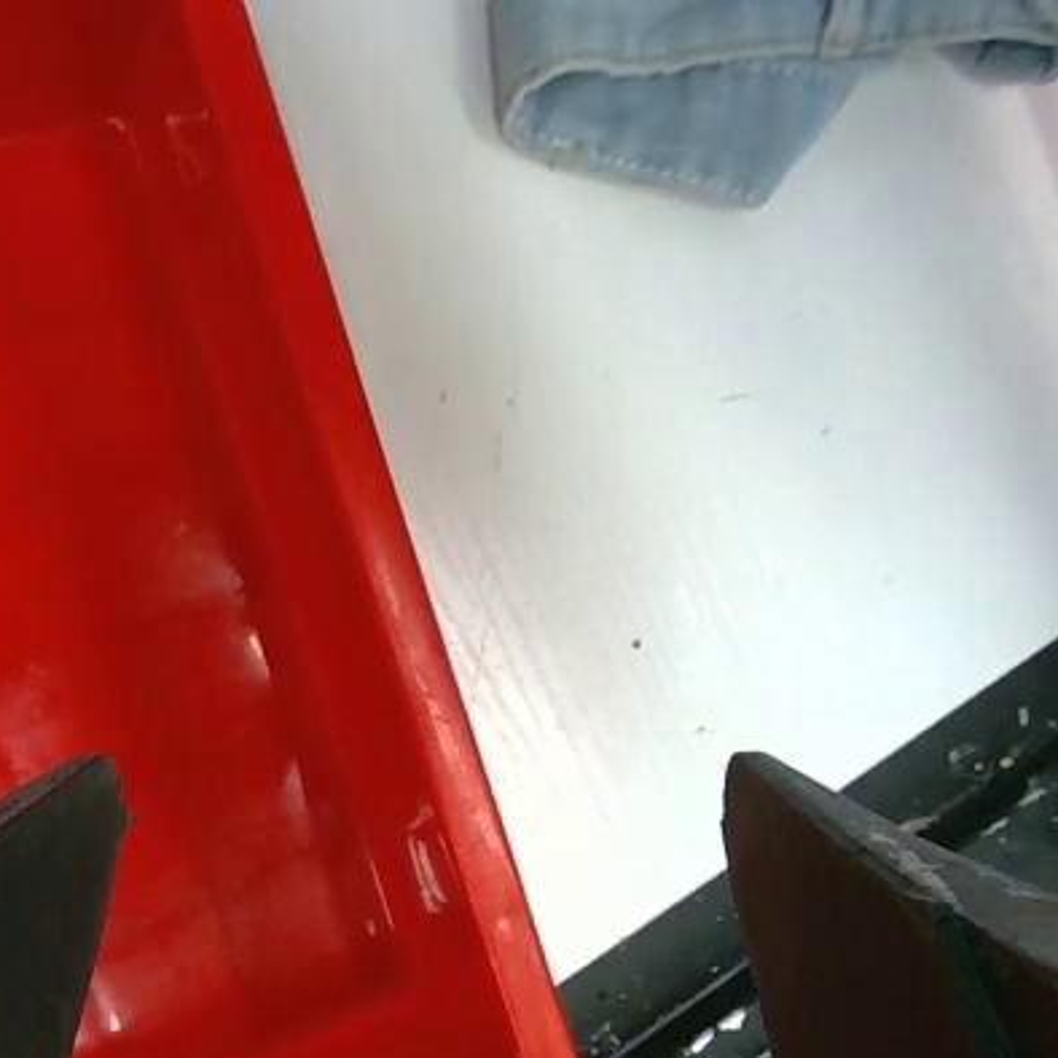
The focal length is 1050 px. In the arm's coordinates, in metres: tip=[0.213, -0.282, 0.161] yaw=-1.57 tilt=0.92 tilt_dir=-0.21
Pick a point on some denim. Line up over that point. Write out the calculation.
Denim: at (699, 95)
Spot straight below the gripper: (282, 718)
Gap right in the image ≈ 0.118 m
Gap up in the image ≈ 0.179 m
Image right, in the arm's axes = (cos(yaw), sin(yaw)) = (cos(-1.57), sin(-1.57)) = (0.001, -1.000)
Image up, in the arm's axes = (-sin(yaw), cos(yaw)) = (1.000, 0.001)
Move = gap right × image right + gap up × image up = 0.118 × (0.001, -1.000) + 0.179 × (1.000, 0.001) = (0.179, -0.118) m
Goal = tip + move = (0.213, -0.282) + (0.179, -0.118) = (0.392, -0.400) m
Distance to move = √(0.179² + (-0.118)²) = 0.214 m
Already lined up (within 0.02 m)? 0.214 ≥ 0.02, so no
